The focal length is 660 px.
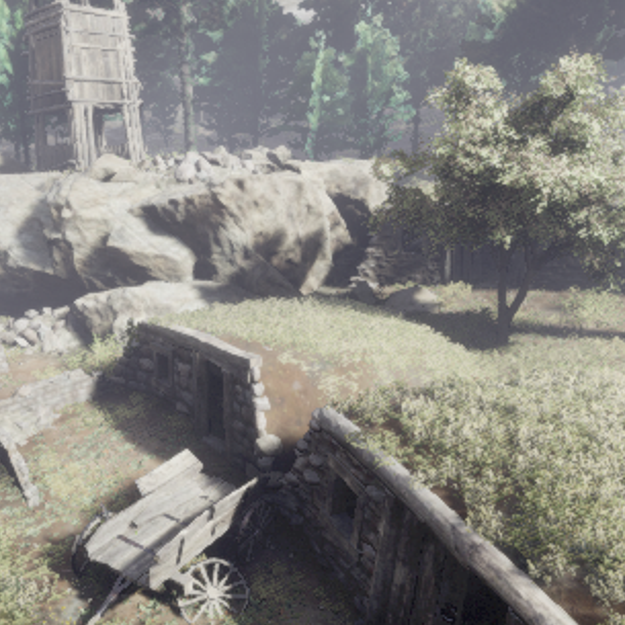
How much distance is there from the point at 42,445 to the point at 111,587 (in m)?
5.21

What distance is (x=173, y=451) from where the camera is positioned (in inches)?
587

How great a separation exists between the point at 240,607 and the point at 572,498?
5.56 m

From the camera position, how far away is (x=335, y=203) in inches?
1070

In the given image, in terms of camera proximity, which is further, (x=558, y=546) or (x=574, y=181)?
(x=574, y=181)

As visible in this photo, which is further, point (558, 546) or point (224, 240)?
point (224, 240)

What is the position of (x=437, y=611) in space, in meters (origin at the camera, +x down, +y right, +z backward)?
(4.32, 1.77, -9.55)

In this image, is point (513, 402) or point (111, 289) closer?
point (513, 402)

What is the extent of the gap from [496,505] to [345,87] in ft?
97.1

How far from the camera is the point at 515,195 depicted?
53.6ft

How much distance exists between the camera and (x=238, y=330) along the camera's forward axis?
1527cm

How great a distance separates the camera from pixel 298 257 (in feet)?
76.4

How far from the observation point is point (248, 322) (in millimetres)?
15915

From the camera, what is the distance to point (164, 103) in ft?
222

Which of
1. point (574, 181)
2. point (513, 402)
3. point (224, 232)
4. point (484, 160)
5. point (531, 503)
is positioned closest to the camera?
point (531, 503)

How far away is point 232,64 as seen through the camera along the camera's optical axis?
1596 inches

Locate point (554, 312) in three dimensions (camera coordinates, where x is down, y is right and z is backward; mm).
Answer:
(15, 7259, -20522)

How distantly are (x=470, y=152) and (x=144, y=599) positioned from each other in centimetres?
1252

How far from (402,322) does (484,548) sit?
405 inches

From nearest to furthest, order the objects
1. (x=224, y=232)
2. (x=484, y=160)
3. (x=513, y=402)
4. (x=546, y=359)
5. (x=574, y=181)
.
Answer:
1. (x=513, y=402)
2. (x=574, y=181)
3. (x=484, y=160)
4. (x=546, y=359)
5. (x=224, y=232)

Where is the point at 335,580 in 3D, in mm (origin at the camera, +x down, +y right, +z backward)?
(4559, 351, -11105)

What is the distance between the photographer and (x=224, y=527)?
11.3 m

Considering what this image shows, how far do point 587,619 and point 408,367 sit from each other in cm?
856
